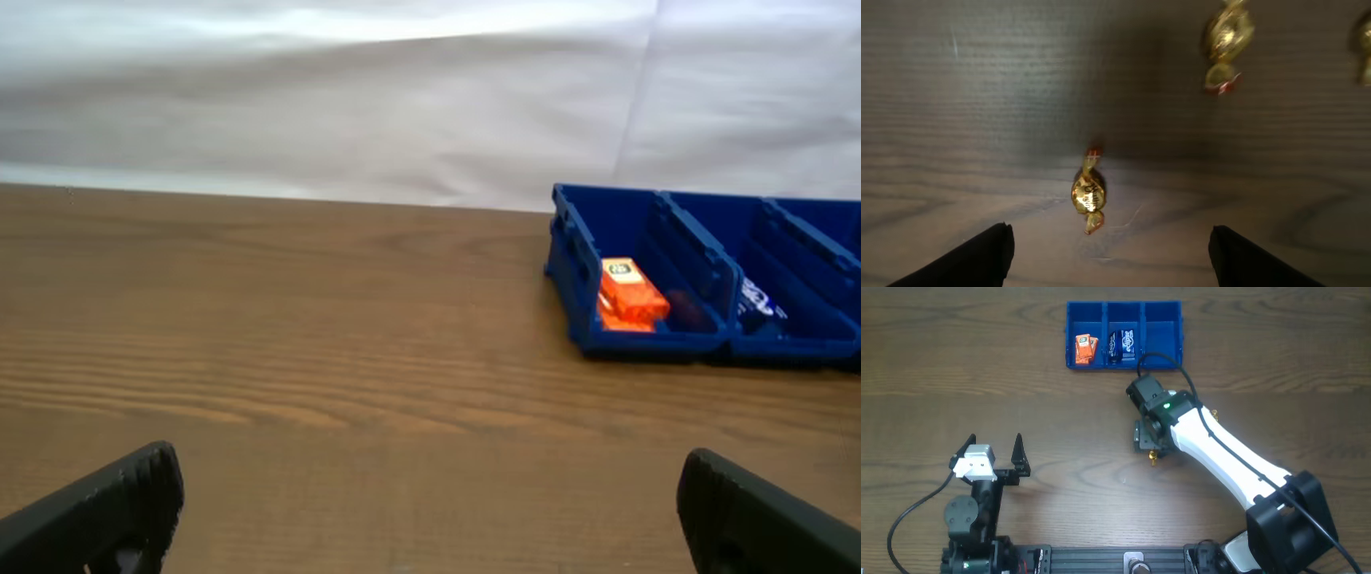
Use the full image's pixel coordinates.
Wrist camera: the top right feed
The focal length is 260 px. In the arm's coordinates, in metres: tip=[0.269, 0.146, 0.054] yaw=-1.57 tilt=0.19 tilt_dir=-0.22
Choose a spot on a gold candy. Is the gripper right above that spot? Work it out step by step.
Gold candy: pixel (1088, 194)
Spot straight below the gripper: (1111, 161)
Offset right in the picture ≈ -0.014 m
Offset up in the picture ≈ -0.016 m
Picture right, in the arm's axes = (cos(yaw), sin(yaw)) = (cos(-1.57), sin(-1.57)) = (0.001, -1.000)
Picture up, in the arm's axes = (-sin(yaw), cos(yaw)) = (1.000, 0.001)
Move = offset right · picture right + offset up · picture up = -0.014 · (0.001, -1.000) + (-0.016) · (1.000, 0.001) = (-0.016, 0.014) m
Goal = tip + move = (0.269, 0.146) + (-0.016, 0.014) = (0.253, 0.160) m
Length of the move = √((-0.016)² + 0.014²) = 0.021 m
Lined up (within 0.02 m)? 0.021 ≥ 0.02, so no
